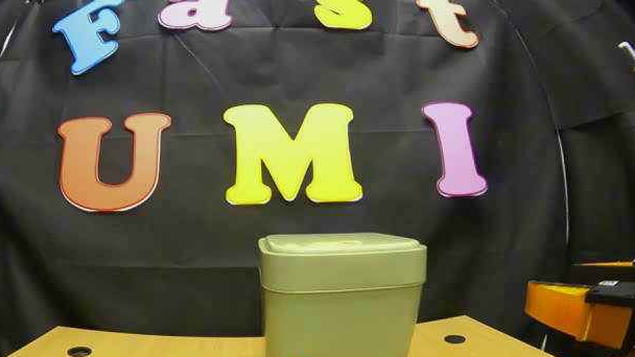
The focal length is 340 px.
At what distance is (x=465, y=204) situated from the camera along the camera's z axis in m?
0.85

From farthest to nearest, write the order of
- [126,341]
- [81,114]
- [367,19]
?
1. [367,19]
2. [81,114]
3. [126,341]

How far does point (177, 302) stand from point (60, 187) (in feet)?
1.47

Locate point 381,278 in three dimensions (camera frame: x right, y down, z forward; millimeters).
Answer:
(69, 110, 323)

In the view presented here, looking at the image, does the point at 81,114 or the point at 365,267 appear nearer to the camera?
the point at 365,267

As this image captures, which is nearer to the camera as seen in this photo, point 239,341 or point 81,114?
point 239,341

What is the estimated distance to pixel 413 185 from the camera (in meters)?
0.84

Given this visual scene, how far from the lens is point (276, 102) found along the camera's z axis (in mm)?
869

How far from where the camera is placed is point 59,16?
0.74 m

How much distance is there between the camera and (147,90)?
79.3 centimetres

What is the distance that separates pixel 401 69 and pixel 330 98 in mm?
246

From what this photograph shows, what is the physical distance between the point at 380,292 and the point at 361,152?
567 millimetres

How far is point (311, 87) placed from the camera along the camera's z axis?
0.89m

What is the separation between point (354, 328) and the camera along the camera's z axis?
1.033ft

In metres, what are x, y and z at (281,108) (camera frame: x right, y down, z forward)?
(-0.086, -0.212, 0.867)

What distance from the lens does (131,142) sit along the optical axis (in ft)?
2.44

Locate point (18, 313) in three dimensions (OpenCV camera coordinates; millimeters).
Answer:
(-737, 371, 521)

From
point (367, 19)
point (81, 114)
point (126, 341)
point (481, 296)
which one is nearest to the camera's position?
point (126, 341)

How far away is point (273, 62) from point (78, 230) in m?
0.72

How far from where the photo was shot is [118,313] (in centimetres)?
63.4

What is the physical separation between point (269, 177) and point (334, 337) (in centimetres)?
55.5

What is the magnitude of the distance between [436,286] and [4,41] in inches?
59.54

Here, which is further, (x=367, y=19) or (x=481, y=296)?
(x=367, y=19)
